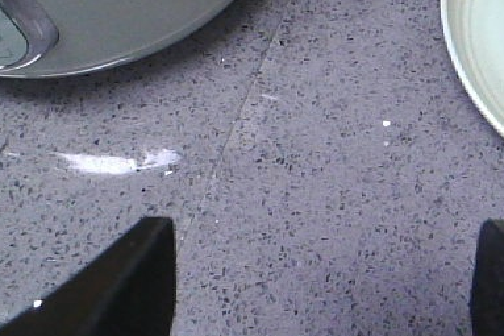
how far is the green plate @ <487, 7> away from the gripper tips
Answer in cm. approx. 26.3 cm
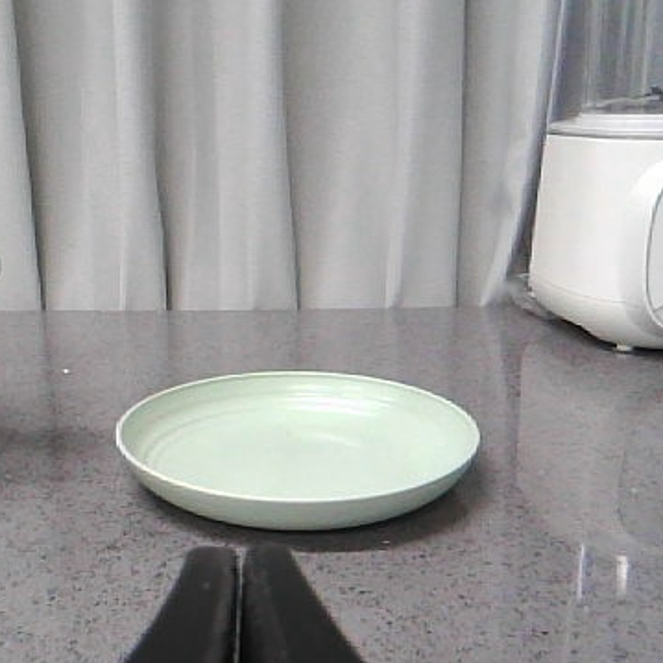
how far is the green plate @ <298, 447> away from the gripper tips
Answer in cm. approx. 40.6 cm
